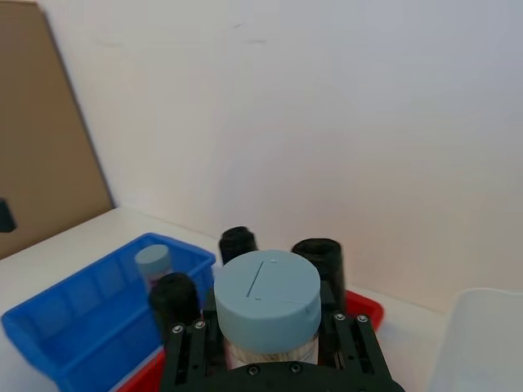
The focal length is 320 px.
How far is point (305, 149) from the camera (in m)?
0.443
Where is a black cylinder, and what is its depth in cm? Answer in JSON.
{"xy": [239, 241], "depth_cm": 34.0}
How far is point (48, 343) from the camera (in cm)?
45.5
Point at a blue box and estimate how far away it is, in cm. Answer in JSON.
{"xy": [86, 331], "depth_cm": 47.1}
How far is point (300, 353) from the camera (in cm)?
13.0
